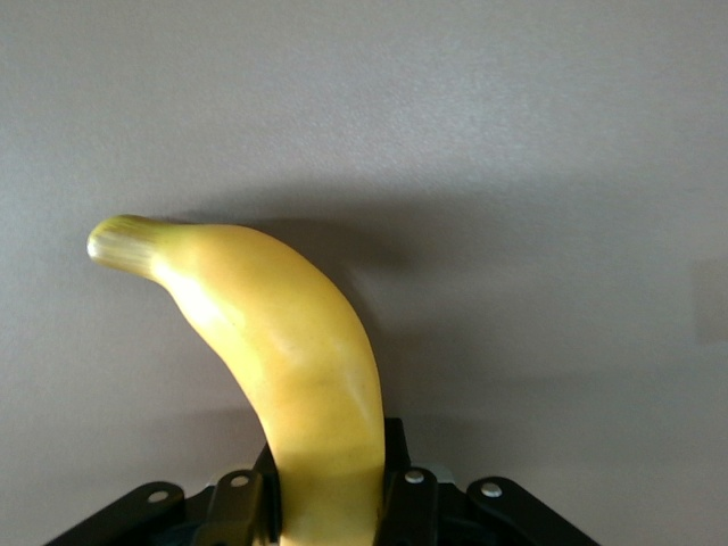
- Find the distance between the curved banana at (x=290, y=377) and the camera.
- approx. 11.6 centimeters
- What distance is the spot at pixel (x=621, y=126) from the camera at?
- approx. 13.4 centimeters
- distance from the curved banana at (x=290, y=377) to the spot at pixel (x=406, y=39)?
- approx. 10.4 centimeters
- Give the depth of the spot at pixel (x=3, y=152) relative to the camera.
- approx. 14.3 centimeters
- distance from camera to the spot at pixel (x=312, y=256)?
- approx. 14.7 centimeters
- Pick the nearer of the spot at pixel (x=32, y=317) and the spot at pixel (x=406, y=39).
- the spot at pixel (x=406, y=39)
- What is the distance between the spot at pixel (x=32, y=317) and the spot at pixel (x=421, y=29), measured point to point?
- approx. 16.3 centimeters
